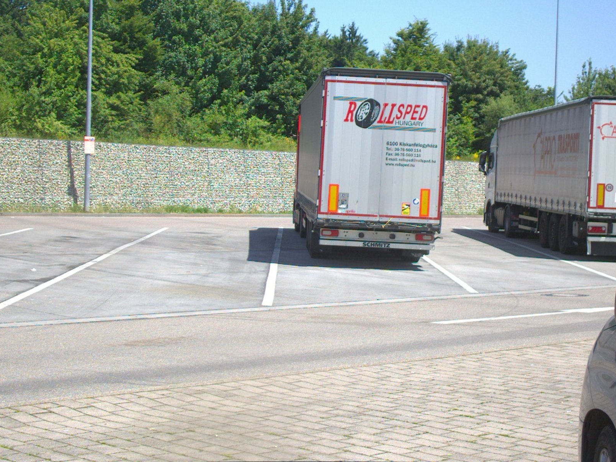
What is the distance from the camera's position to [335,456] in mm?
7349

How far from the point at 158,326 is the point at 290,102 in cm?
4450

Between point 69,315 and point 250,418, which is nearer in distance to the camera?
point 250,418

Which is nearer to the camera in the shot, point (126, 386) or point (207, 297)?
point (126, 386)

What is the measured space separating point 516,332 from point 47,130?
37.2m

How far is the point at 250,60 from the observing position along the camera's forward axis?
5769cm

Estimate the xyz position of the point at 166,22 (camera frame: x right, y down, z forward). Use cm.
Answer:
(-617, -908, 5767)

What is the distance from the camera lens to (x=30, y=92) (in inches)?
1992

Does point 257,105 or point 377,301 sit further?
point 257,105

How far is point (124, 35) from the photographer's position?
183 feet

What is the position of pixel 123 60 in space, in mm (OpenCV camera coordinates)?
(-7481, -6891, 53535)

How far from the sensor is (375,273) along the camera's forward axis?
2605 centimetres

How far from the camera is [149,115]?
55110 millimetres

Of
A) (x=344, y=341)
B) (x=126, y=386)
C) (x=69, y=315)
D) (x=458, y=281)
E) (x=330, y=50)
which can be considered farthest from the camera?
(x=330, y=50)

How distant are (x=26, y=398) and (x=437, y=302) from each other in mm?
11576

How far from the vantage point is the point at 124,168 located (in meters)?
49.7

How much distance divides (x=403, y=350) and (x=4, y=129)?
37.8m

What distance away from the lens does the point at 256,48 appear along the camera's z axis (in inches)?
2318

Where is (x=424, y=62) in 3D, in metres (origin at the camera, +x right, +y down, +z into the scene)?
(5.74, -8.26, 65.02)

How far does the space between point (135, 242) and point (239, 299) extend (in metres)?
12.9

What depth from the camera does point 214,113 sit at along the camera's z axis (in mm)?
56919

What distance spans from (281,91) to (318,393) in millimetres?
50506

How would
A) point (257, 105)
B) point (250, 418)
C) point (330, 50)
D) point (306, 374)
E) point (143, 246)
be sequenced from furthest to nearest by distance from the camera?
point (330, 50)
point (257, 105)
point (143, 246)
point (306, 374)
point (250, 418)
